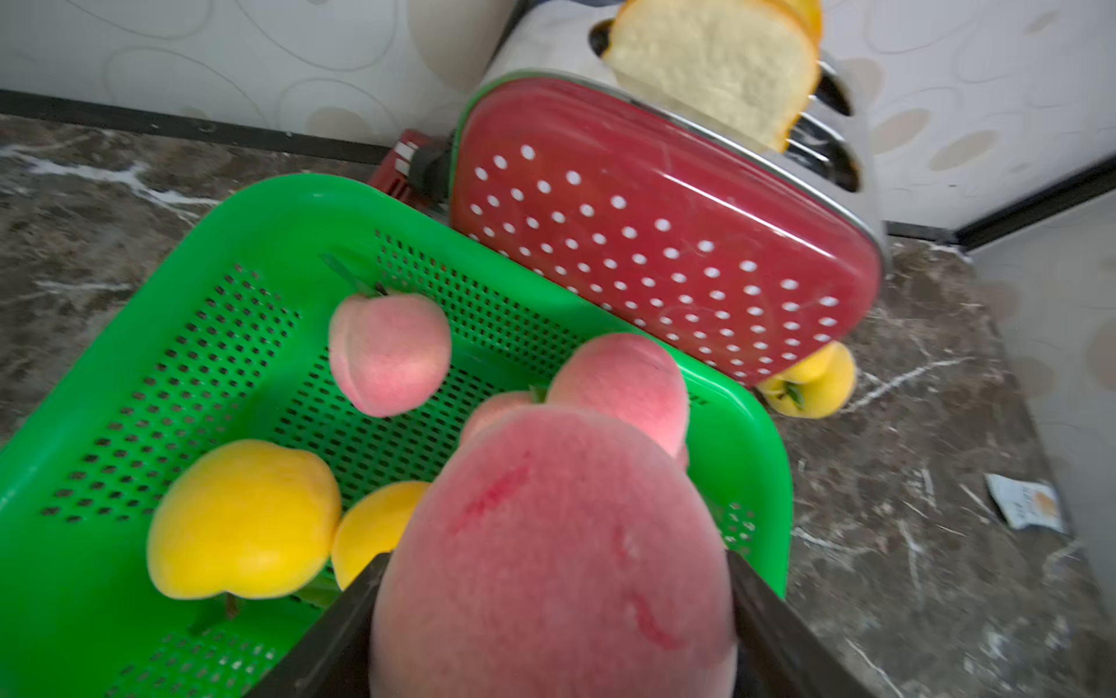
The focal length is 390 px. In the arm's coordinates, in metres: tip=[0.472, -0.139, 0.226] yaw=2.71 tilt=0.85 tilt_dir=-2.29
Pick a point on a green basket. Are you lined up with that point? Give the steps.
Green basket: pixel (207, 367)
Where the gripper would land if it went straight down: (554, 569)
Gap right in the image: about -0.153 m
Gap up in the image: about 0.081 m
Image right, in the arm's axes = (cos(yaw), sin(yaw)) = (cos(2.71), sin(2.71)) = (-0.908, 0.418)
Image up, in the arm's axes = (-sin(yaw), cos(yaw)) = (-0.418, -0.908)
Move = gap right * image right + gap up * image up = -0.153 * (-0.908, 0.418) + 0.081 * (-0.418, -0.908) = (0.105, -0.138) m
Target = tip + move = (0.472, -0.139) + (0.105, -0.138) = (0.577, -0.277) m
Distance to move = sqrt(0.105^2 + (-0.138)^2) = 0.173 m
Lined up (within 0.02 m)? 0.173 >= 0.02, so no
